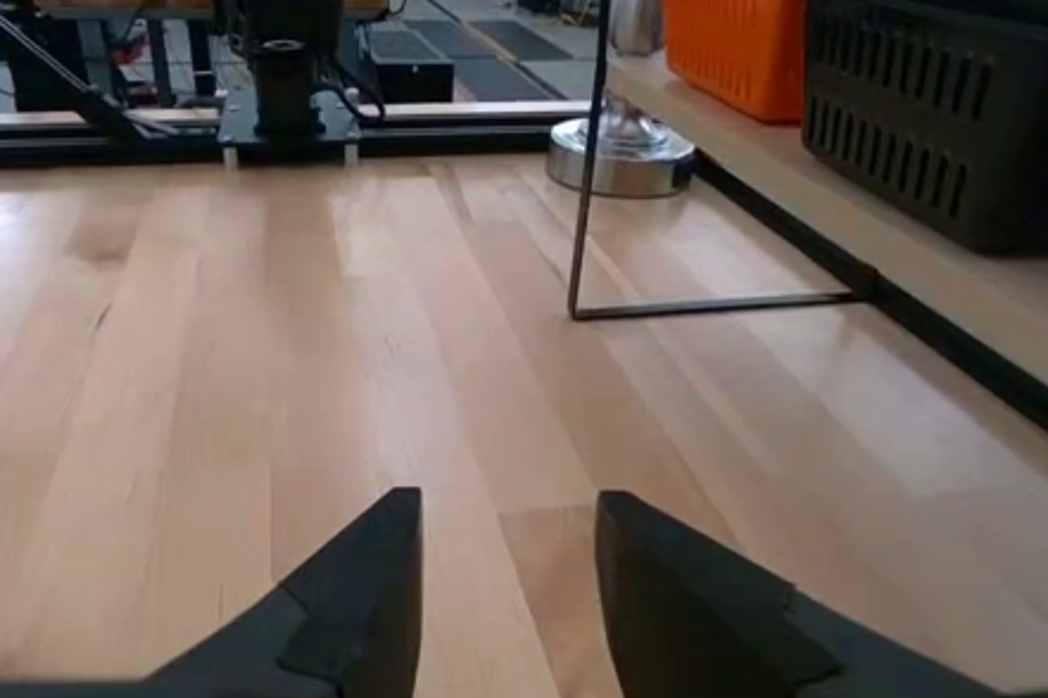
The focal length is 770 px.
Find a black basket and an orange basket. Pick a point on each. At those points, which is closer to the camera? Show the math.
Black basket: at (1013, 127), depth ≈ 17.9 cm
Orange basket: at (733, 10), depth ≈ 31.1 cm
Comparison: 17.9 < 31.1
Closer: black basket
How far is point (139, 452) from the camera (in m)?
0.363
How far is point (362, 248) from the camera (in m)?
0.562
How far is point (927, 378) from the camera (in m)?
0.438
